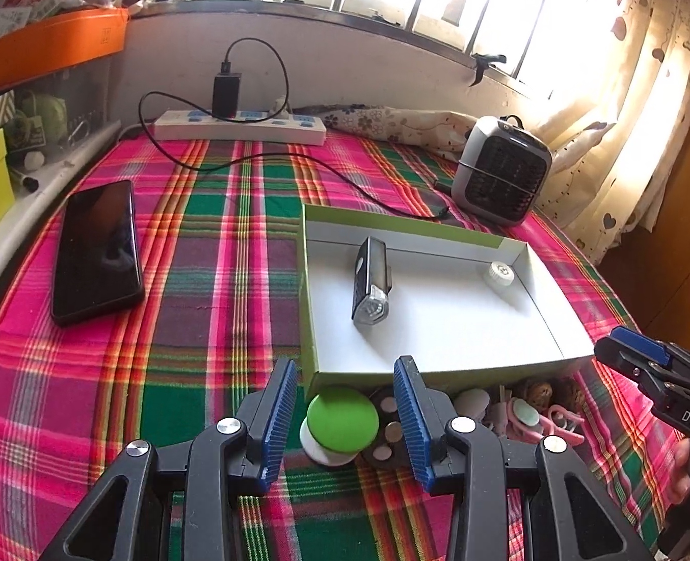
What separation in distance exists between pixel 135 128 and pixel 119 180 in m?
0.192

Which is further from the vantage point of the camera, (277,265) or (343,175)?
(343,175)

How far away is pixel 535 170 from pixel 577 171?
52.9cm

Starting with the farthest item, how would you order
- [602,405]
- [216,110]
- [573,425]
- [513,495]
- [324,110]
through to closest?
[324,110] → [216,110] → [602,405] → [573,425] → [513,495]

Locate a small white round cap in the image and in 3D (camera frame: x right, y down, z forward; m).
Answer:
(498, 273), at (0.143, -0.007, 0.269)

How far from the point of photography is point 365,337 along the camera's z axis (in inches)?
8.00

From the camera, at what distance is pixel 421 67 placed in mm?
486

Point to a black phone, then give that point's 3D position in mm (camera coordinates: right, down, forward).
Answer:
(97, 252), at (-187, -22, 183)

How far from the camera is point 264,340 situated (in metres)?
0.184

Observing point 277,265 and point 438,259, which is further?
point 438,259

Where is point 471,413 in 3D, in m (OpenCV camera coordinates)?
(0.073, 0.076, 0.158)

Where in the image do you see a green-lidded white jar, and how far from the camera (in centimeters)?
(342, 418), 13.2 centimeters

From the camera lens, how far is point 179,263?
0.211 metres

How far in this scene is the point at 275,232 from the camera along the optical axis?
0.857ft

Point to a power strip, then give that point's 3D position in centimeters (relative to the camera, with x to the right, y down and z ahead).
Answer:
(244, 130), at (-14.0, -21.0, 39.0)

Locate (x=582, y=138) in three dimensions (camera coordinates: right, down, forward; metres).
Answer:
(0.496, -0.299, 0.469)

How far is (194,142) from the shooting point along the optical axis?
368 millimetres

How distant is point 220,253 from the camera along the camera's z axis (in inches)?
9.07

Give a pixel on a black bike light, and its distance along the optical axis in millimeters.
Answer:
(371,285), 201 millimeters

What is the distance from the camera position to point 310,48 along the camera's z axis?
430mm

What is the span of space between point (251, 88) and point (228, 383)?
0.498m

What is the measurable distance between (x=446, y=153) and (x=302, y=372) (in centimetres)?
52.6
